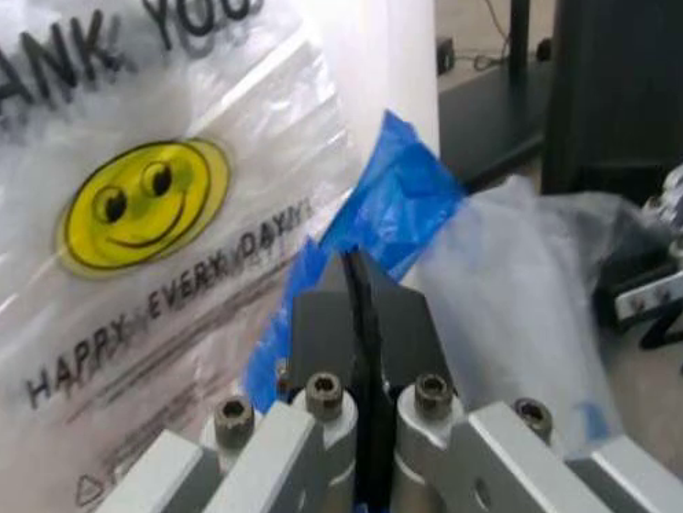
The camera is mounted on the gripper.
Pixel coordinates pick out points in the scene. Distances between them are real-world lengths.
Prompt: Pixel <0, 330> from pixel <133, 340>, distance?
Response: Roughly 0.08 meters

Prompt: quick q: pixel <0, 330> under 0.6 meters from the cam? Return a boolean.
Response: True

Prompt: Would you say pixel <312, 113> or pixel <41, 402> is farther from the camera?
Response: Pixel <312, 113>

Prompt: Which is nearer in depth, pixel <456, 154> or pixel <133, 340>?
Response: Pixel <133, 340>

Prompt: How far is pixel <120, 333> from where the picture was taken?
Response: Roughly 0.31 meters

